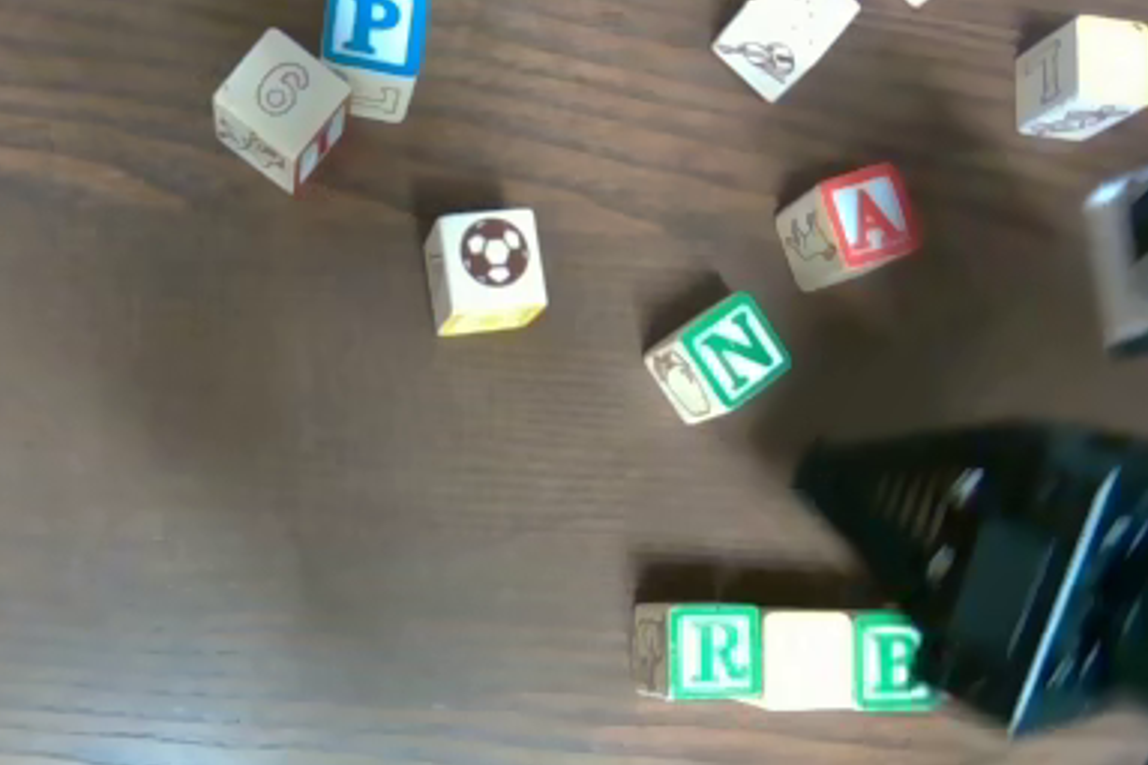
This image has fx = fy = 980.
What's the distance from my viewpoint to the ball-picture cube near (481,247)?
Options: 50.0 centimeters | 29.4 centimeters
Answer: 29.4 centimeters
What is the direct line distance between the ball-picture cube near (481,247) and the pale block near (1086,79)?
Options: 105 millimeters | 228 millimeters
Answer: 228 millimeters
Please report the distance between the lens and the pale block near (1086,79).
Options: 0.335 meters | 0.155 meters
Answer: 0.335 meters
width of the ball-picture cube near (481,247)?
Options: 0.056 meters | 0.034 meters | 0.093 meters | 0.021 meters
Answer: 0.034 meters
